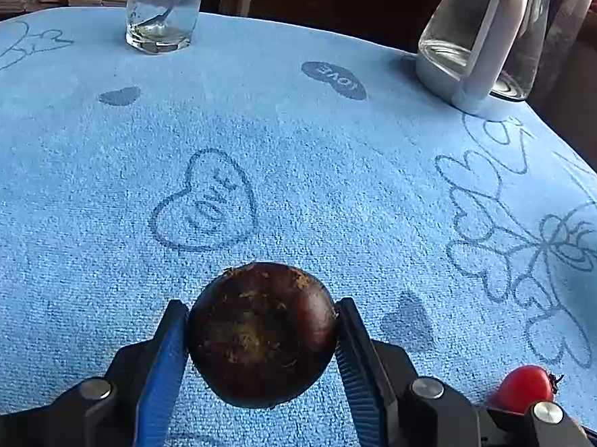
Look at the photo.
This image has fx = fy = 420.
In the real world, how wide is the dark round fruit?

The width across the dark round fruit works out to 41 millimetres.

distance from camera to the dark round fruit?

The estimated depth of the dark round fruit from the camera is 104 millimetres.

